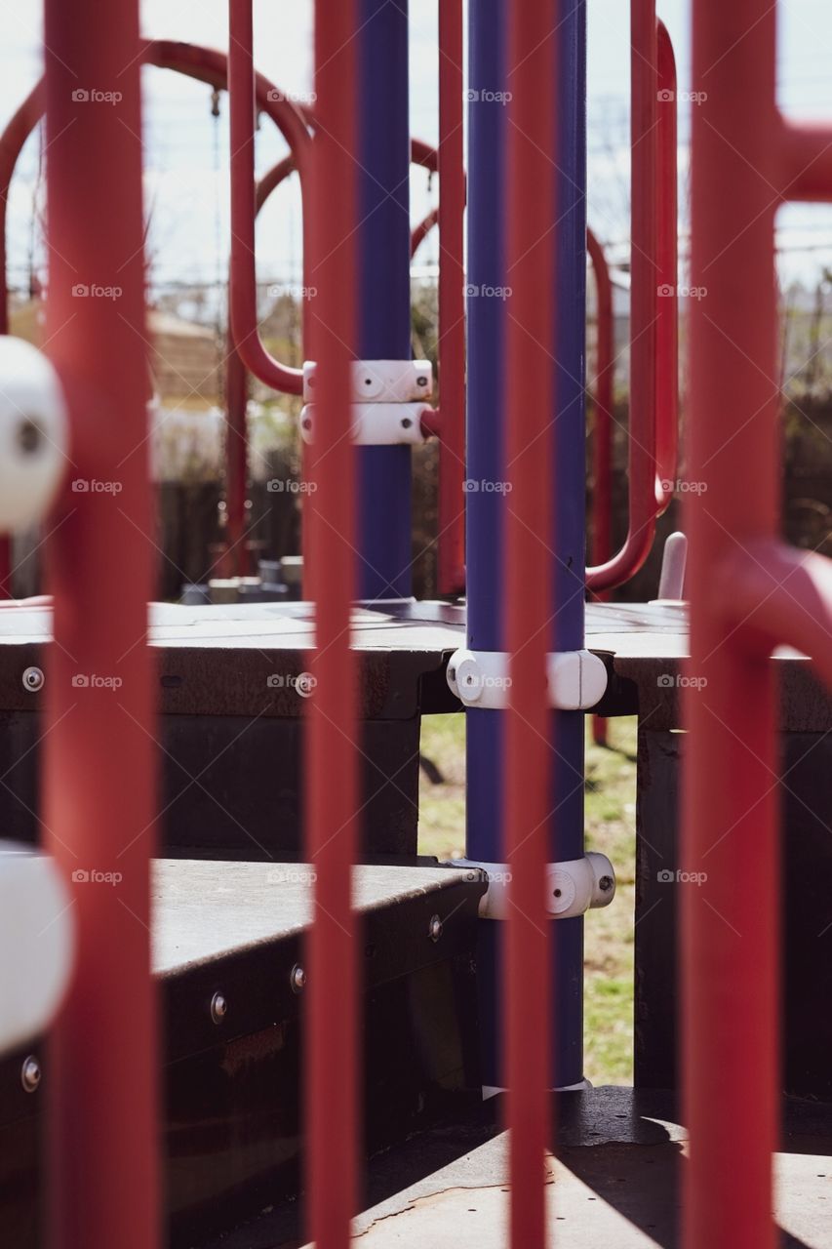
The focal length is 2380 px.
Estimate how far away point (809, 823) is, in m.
2.056
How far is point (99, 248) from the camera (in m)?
1.387
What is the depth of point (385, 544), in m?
2.666
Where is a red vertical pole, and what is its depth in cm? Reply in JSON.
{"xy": [667, 276], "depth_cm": 264.4}
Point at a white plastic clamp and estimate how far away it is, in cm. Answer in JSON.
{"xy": [496, 681], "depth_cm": 202.5}
